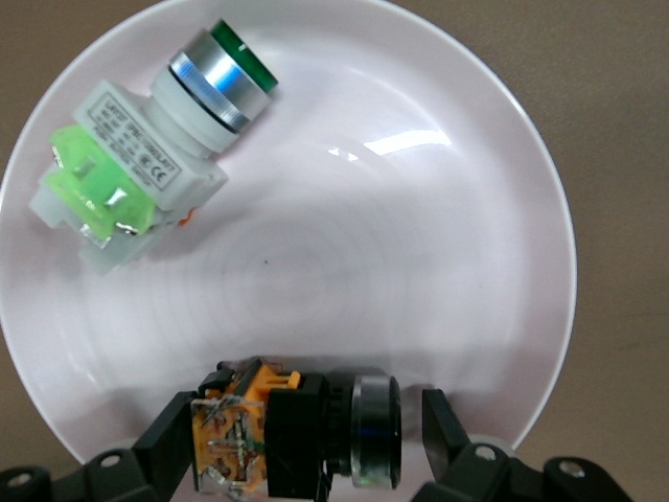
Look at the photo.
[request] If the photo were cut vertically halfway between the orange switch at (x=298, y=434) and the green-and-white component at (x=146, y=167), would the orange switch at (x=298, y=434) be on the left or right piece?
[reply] right
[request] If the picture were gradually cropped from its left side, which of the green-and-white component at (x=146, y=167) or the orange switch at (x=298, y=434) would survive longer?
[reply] the orange switch
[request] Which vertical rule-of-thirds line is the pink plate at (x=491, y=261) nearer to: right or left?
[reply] right
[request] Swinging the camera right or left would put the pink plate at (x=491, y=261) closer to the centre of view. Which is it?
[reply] right
